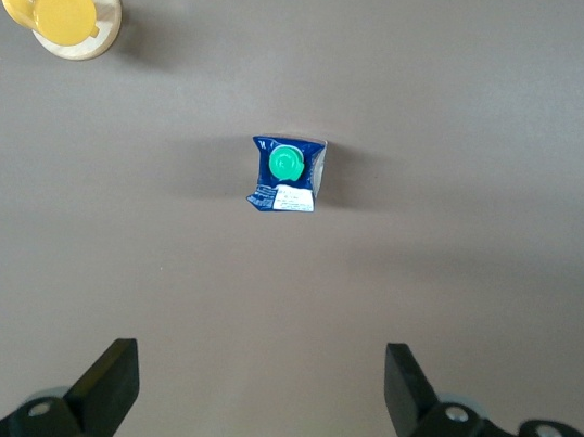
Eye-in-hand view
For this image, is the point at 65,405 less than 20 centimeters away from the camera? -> yes
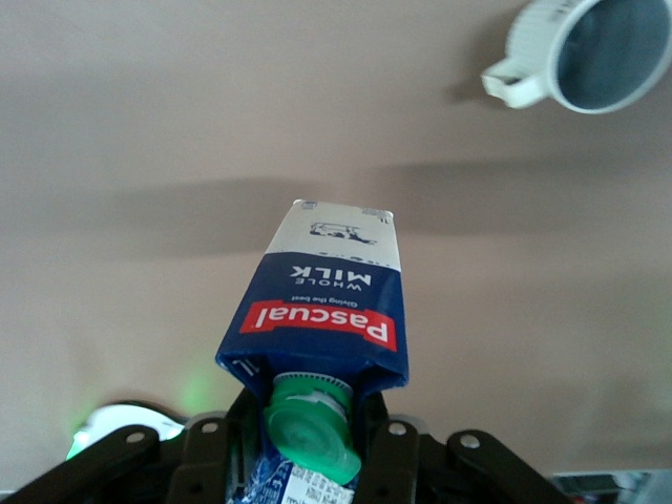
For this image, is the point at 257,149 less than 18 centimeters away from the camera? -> no
